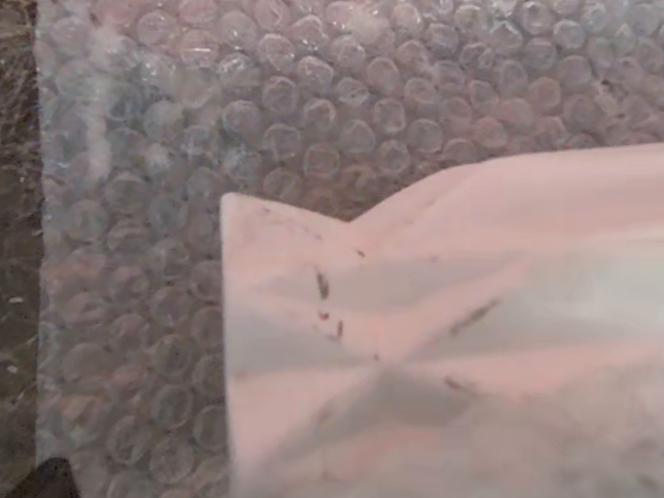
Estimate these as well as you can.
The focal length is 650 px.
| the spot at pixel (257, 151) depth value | 6.6 in |
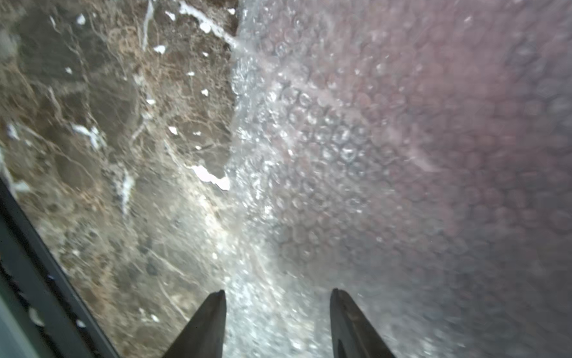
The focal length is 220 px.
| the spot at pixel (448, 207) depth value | 5.3 in |
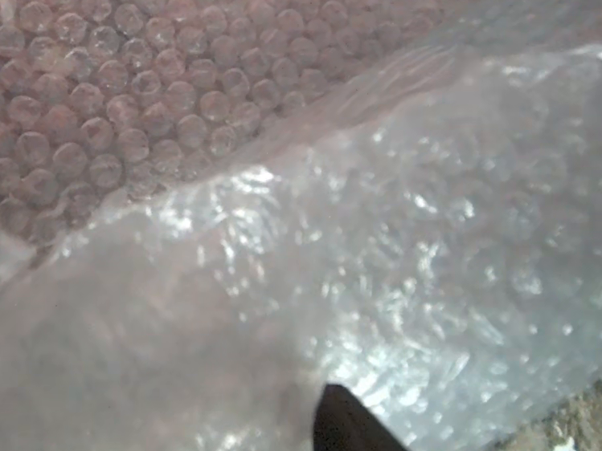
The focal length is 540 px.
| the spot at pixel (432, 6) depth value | 8.8 in |
